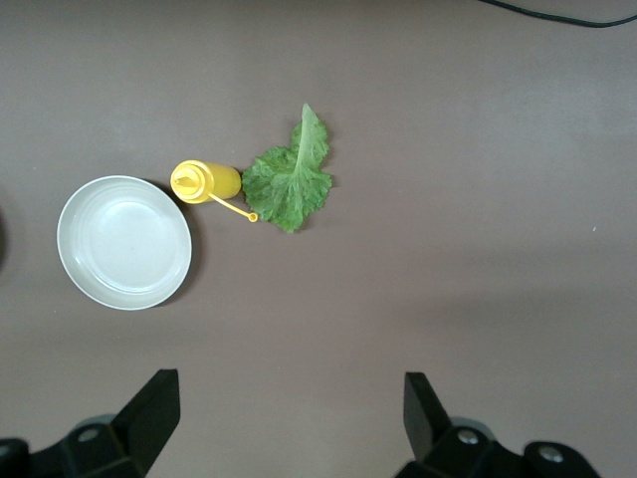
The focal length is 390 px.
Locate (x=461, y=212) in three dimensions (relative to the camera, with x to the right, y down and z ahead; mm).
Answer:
(203, -41, 558)

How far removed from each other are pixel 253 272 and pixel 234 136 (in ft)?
0.66

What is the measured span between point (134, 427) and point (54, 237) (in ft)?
1.93

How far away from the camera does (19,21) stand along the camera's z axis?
0.53 metres

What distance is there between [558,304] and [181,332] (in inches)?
22.77

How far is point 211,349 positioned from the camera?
1.979 feet

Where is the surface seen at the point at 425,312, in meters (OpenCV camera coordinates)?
(0.158, 0.108, 0.583)

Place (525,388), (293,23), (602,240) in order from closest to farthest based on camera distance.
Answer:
(293,23) < (602,240) < (525,388)

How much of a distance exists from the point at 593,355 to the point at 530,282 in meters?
0.16

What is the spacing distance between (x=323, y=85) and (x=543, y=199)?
1.163ft

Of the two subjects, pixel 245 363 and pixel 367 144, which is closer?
pixel 367 144

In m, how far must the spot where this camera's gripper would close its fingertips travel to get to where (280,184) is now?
0.41

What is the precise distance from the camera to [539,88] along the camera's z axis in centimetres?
52.7

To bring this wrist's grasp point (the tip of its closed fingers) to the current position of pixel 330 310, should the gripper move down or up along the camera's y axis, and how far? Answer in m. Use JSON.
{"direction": "down", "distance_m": 0.046}

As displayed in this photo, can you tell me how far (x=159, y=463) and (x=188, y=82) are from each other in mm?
611

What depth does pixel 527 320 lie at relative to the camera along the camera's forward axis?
58.0 cm

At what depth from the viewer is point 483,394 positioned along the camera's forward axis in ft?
1.98

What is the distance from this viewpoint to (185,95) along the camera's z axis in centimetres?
54.3

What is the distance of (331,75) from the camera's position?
1.750 feet

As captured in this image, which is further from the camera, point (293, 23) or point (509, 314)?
point (509, 314)

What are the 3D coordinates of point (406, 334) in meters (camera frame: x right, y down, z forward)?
(0.131, 0.143, 0.590)

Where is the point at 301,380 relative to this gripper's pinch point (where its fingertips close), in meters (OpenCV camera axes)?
(-0.021, 0.162, 0.444)

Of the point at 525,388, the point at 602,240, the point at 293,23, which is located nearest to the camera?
the point at 293,23

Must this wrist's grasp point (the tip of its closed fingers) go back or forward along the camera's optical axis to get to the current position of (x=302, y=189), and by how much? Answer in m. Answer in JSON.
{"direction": "forward", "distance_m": 0.383}

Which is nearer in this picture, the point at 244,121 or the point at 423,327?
the point at 244,121

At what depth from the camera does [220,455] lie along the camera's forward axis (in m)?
0.63

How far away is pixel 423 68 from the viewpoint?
0.53 m
